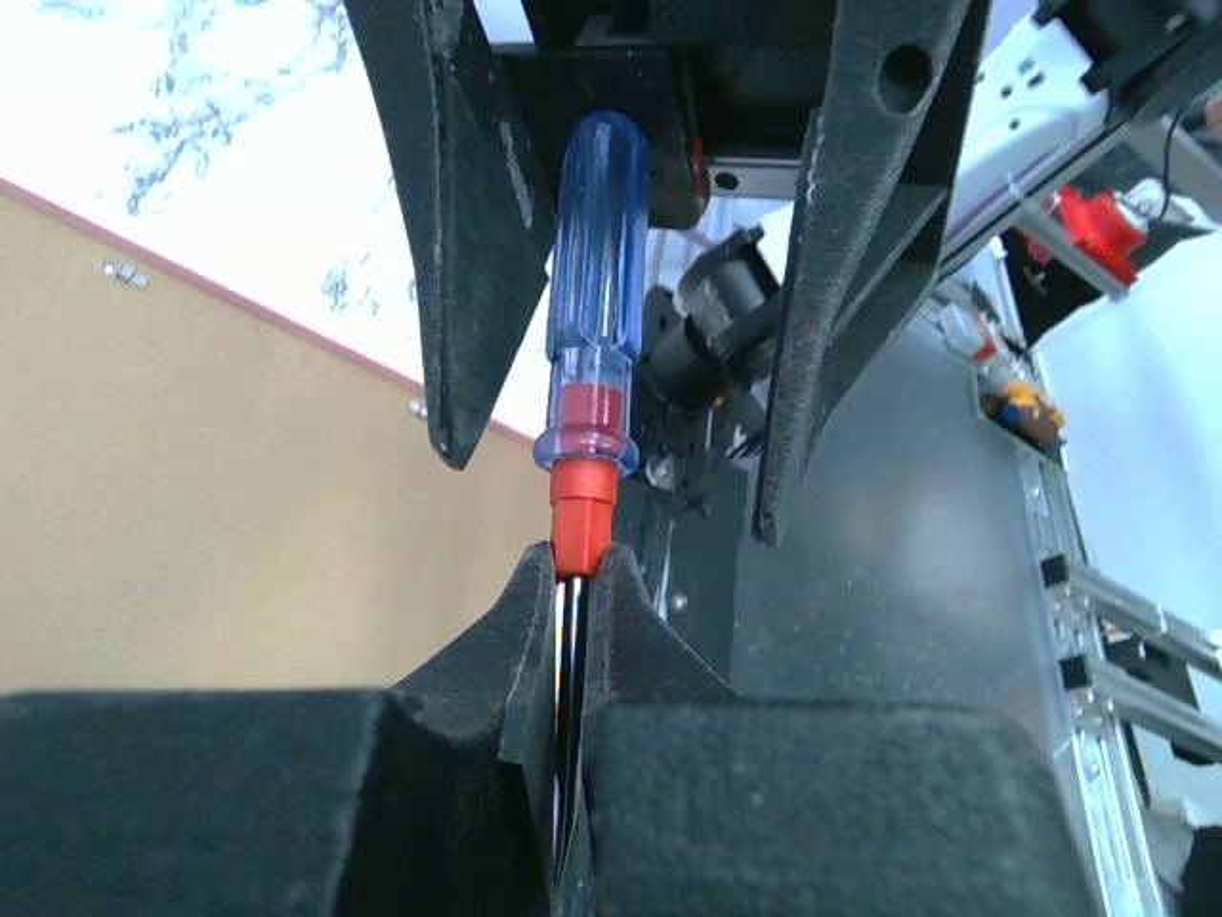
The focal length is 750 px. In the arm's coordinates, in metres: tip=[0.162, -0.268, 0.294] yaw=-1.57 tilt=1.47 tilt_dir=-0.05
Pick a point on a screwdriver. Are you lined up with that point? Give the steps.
Screwdriver: pixel (587, 447)
Spot straight below the gripper: (583, 562)
Offset right in the image: about -0.009 m
Offset up in the image: about 0.014 m
Image right, in the arm's axes = (cos(yaw), sin(yaw)) = (cos(-1.57), sin(-1.57)) = (0.001, -1.000)
Image up, in the arm's axes = (-sin(yaw), cos(yaw)) = (1.000, 0.001)
Move = offset right * image right + offset up * image up = -0.009 * (0.001, -1.000) + 0.014 * (1.000, 0.001) = (0.014, 0.009) m
Goal = tip + move = (0.162, -0.268) + (0.014, 0.009) = (0.176, -0.259) m
Length of the move = sqrt(0.014^2 + 0.009^2) = 0.017 m
Lined up (within 0.02 m)? 0.017 < 0.02, so yes
